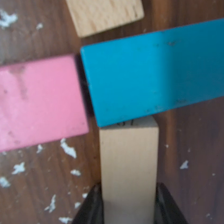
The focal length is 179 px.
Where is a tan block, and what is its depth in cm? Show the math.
Location: (129, 154)
Edges: (101, 184), (156, 184)
Size in pixels = 156 - 101 = 55 px
Actual size: about 2.3 cm
Depth = focal length * actual size / size in pixels = 179 * 2.3 / 55 = 7.5 cm
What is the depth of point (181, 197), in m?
0.103
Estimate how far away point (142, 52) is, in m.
0.064
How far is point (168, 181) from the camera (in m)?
0.099
